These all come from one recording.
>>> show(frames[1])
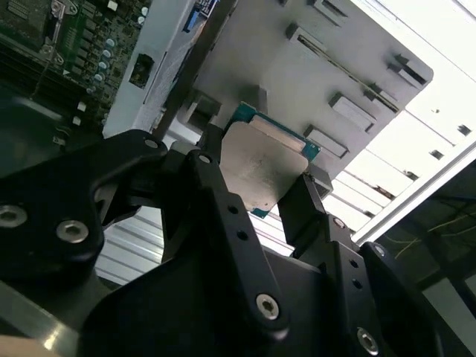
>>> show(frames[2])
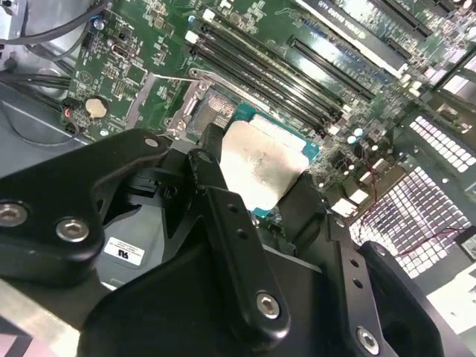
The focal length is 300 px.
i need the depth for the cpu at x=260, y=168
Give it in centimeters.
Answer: 14.3
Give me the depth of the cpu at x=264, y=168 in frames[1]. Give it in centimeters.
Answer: 14.3
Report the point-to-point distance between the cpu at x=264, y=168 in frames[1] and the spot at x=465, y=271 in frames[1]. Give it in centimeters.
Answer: 155.4
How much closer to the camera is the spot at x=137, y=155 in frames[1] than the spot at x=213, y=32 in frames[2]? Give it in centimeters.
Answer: 14.8
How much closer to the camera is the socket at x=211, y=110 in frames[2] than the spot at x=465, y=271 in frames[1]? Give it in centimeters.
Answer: 99.0
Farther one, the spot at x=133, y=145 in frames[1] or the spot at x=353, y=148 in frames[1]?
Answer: spot at x=353, y=148 in frames[1]
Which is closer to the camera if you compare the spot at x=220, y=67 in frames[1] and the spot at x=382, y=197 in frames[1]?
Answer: spot at x=220, y=67 in frames[1]
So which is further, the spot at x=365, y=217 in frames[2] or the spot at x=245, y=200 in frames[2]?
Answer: spot at x=365, y=217 in frames[2]
